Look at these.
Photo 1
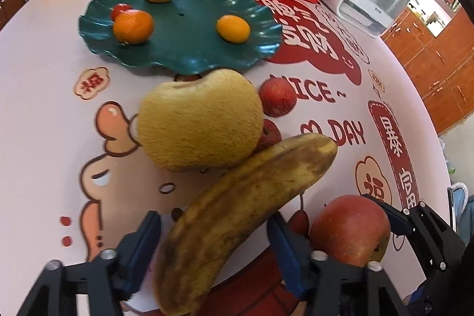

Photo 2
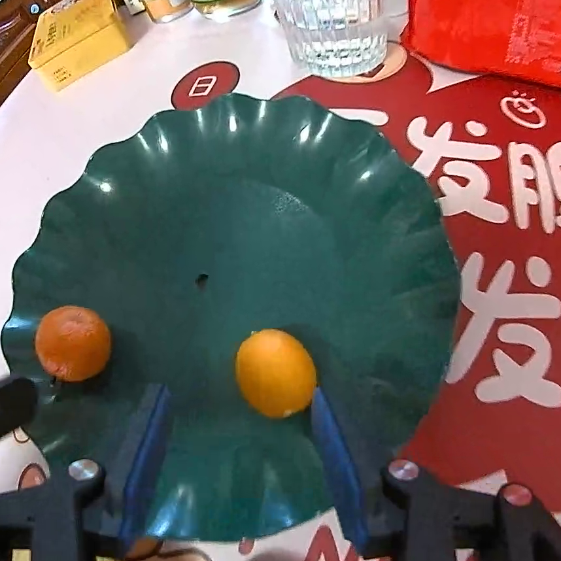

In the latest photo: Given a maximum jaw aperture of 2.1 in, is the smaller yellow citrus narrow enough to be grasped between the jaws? yes
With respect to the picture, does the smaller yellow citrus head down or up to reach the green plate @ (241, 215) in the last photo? up
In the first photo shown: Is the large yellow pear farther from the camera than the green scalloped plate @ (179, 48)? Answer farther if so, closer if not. closer
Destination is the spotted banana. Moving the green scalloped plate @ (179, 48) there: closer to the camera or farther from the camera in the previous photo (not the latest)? closer
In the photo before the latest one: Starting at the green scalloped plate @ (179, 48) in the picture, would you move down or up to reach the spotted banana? down
